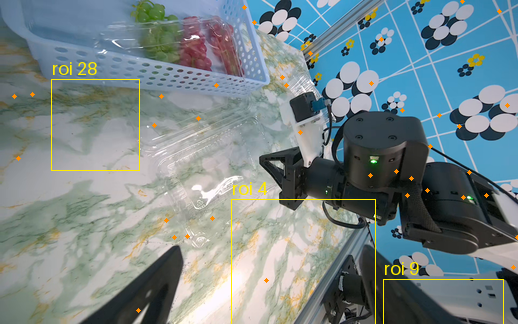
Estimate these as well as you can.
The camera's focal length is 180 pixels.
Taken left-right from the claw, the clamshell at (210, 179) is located 10.5 centimetres left.
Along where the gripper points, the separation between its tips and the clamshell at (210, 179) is 21.4 centimetres.
